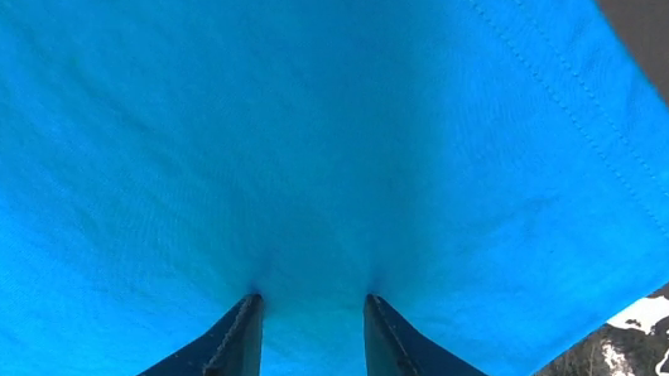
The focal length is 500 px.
[request] how far ahead along the gripper direction is the hem at (645, 163)
[reply] 2.3 centimeters
